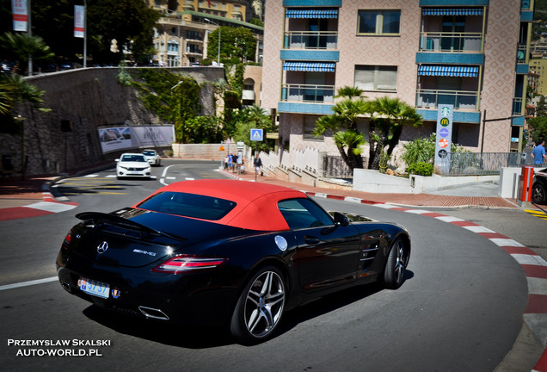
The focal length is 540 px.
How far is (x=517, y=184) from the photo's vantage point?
22328 mm

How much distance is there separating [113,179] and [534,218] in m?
22.0

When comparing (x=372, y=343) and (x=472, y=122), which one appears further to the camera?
(x=472, y=122)

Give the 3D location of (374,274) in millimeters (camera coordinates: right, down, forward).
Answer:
(1299, 1133, 6938)

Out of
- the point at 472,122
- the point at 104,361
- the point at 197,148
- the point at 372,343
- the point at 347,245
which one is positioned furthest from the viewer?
the point at 197,148

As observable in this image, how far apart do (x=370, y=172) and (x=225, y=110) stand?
5450 centimetres

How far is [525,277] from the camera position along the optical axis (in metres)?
8.73

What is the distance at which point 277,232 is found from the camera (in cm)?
545

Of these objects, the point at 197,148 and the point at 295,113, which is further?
the point at 197,148

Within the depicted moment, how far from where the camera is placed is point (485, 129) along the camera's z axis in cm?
3450

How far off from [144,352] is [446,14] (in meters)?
33.9

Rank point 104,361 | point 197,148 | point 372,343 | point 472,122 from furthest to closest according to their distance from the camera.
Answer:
1. point 197,148
2. point 472,122
3. point 372,343
4. point 104,361

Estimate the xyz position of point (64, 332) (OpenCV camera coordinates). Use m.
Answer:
(-1.92, 1.34, 4.94)

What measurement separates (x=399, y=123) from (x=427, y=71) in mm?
8611

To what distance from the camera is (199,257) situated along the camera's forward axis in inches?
180

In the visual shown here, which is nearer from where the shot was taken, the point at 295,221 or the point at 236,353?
the point at 236,353

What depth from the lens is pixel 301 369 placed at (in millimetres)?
4453

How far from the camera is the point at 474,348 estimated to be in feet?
17.3

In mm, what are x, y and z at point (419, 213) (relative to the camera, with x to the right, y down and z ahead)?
(4793, 891, 17750)

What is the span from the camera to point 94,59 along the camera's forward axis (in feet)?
207

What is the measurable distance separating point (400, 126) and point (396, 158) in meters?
8.32

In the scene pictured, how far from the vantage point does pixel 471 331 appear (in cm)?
581

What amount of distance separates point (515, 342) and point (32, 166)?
1188 inches
